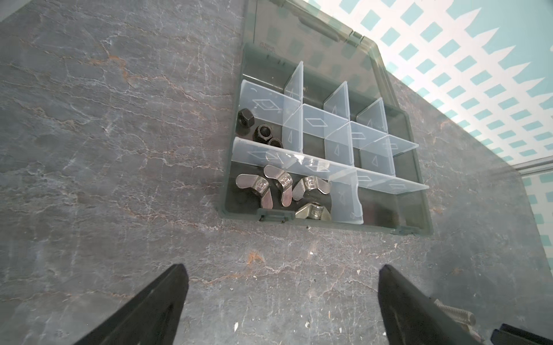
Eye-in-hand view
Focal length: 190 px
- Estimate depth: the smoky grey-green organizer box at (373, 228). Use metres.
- ~0.233 m.
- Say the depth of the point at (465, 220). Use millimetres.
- ~409 mm.
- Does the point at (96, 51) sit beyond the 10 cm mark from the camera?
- Yes.
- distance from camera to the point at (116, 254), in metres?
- ~0.167 m.
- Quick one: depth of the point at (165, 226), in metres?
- ~0.188 m.
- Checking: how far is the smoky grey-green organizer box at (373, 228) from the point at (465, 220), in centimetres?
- ~33.3 cm.
